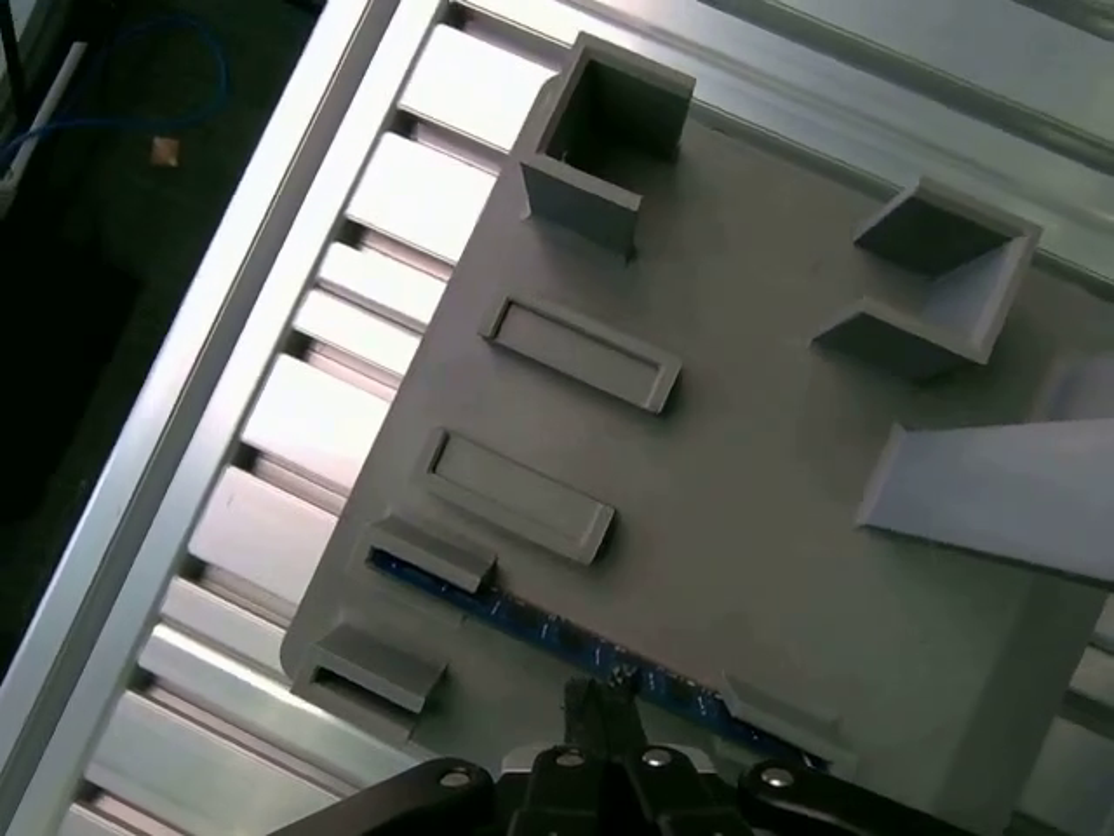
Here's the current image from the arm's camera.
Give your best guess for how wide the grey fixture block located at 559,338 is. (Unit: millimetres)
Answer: About 17 mm, judging by the image.
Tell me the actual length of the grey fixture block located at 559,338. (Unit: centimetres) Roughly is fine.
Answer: 6 cm or so.
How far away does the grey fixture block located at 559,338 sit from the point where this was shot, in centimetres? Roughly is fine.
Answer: Estimated at 20 cm.
